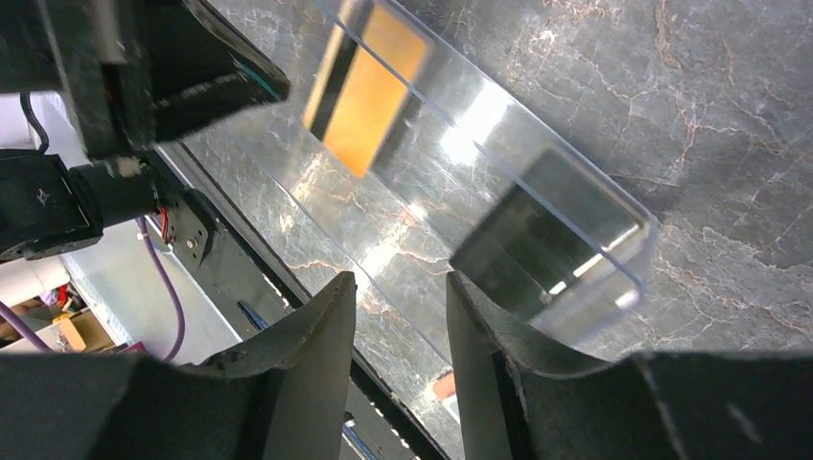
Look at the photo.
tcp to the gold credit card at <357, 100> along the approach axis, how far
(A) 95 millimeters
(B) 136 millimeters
(B)
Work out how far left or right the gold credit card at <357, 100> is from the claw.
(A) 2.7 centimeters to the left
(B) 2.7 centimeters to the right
(A)
